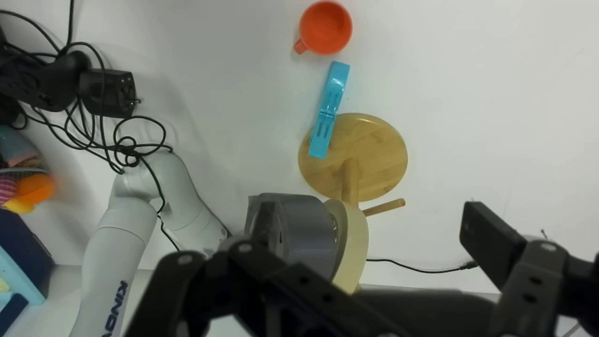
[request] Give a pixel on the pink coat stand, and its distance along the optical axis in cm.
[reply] I'd need a view that shows the pink coat stand, and this one doesn't.
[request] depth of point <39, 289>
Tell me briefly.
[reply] 76.4 cm or so.
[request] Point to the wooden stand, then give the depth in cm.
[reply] <372, 152>, 50.4 cm
